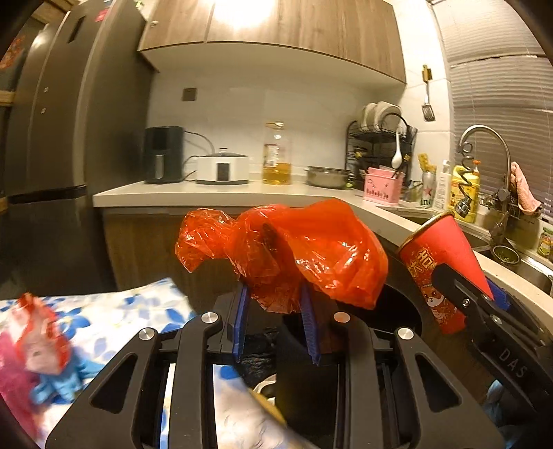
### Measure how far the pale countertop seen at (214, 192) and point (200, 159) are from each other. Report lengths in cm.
About 33.0 cm.

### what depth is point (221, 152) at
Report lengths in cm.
About 102.0 cm.

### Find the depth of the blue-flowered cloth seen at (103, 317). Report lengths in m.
About 0.274 m.

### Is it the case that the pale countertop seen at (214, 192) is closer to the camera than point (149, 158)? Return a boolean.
True

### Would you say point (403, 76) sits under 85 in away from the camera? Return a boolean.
True

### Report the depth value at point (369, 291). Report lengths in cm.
About 7.0 cm.

